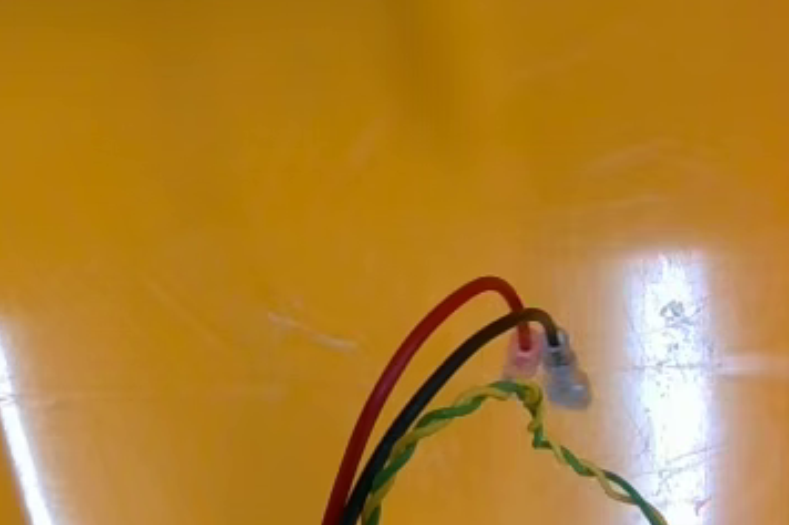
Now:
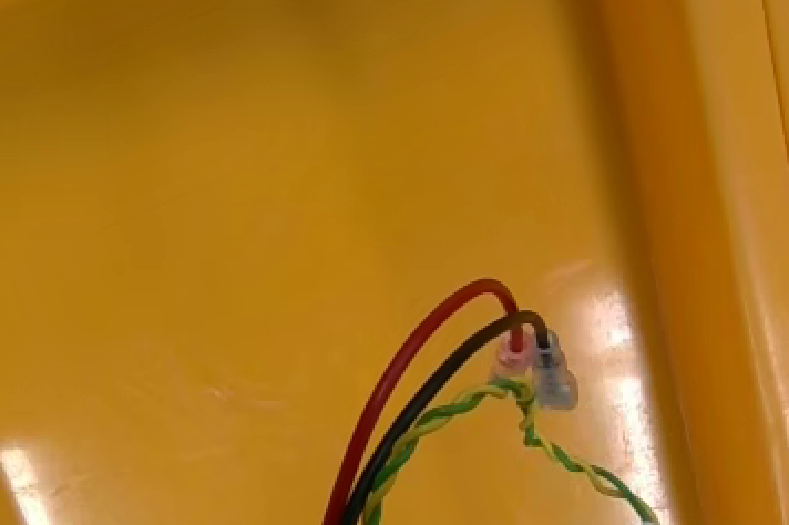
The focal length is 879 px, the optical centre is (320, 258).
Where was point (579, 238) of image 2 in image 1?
[784, 195]
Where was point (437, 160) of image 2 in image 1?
[623, 63]
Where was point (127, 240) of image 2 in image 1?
[191, 106]
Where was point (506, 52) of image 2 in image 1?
out of view
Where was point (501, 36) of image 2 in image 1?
out of view
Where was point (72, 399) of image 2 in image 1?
[87, 299]
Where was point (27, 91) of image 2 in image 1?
out of view
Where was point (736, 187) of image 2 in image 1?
out of view
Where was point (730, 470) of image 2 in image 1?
out of view
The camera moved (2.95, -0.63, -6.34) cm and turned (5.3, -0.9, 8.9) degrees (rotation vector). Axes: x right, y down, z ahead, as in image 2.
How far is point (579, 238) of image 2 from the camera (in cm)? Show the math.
Same point in image 1: (784, 195)
Lens distortion: small
With the camera's turn undone = (784, 195) rotated by (-5.3, 0.9, -8.9) degrees = (790, 204)
Shift in x = 790 - 579 = 211 px
Pixels from centre = 790 - 320 = 470 px
Depth = (focal length * move right - pixels from centre * move ahead) / shift = (879 * 2.95 - 470 * (-6.34)) / 211 = (2593.05 - (-2979.8)) / 211 = 5572.85 / 211 = 26.4 cm
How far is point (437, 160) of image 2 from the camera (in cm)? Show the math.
Same point in image 1: (623, 63)
Lens distortion: small
With the camera's turn undone = (623, 63) rotated by (-5.3, 0.9, -8.9) degrees = (606, 101)
Shift in x = 606 - 437 = 169 px
Pixels from centre = 606 - 320 = 286 px
Depth = (focal length * move right - pixels from centre * move ahead) / shift = (879 * 2.95 - 286 * (-6.34)) / 169 = (2593.05 - (-1813.24)) / 169 = 4406.29 / 169 = 26.1 cm
